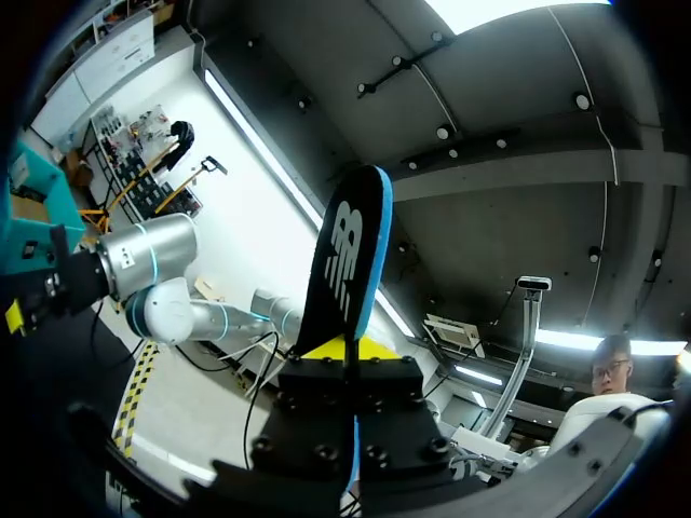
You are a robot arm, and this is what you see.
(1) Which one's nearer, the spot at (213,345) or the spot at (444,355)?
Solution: The spot at (213,345) is the nearer one.
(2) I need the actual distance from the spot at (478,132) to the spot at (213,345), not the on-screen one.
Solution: Best guess: 13.5 ft.
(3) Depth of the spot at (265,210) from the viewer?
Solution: 9.8 ft or so.
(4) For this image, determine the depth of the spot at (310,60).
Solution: I'd estimate 6.8 ft.
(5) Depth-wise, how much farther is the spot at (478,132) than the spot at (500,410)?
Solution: Around 4.0 ft deeper.
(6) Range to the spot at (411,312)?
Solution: It's 13.5 ft away.
